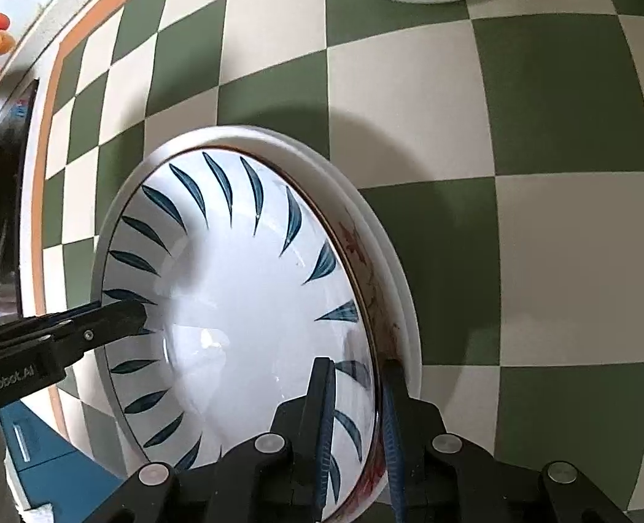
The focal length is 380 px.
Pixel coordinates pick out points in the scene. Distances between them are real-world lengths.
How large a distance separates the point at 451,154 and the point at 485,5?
0.081 meters

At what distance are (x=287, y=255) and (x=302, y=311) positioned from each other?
2.3 centimetres

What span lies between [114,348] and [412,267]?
18.0 centimetres

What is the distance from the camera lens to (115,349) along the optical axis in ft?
0.673

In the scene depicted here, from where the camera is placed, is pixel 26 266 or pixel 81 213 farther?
pixel 26 266

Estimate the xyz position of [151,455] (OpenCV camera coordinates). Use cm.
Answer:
(-10.3, 11.3, 18.9)

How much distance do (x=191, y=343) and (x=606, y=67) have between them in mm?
243

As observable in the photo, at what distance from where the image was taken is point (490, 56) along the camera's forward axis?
0.142 m

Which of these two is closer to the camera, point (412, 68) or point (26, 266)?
point (412, 68)

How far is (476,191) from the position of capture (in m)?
0.148

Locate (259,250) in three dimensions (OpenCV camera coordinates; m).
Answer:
(-0.026, -0.005, 0.160)

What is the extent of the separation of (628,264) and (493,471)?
11.5cm

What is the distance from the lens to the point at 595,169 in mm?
123

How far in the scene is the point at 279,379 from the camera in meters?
0.159

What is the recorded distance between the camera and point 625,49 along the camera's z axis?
11.0 centimetres

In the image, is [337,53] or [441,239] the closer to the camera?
[441,239]

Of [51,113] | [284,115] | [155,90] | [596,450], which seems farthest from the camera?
[51,113]

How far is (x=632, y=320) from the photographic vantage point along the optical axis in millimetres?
117

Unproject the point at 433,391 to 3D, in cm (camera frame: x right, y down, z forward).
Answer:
(4.9, 5.8, 15.8)

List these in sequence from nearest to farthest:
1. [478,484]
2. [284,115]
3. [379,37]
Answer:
[478,484]
[379,37]
[284,115]

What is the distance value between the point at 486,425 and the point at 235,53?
0.811 feet

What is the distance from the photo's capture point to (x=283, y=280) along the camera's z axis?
0.154 m

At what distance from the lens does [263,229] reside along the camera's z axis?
0.157 meters
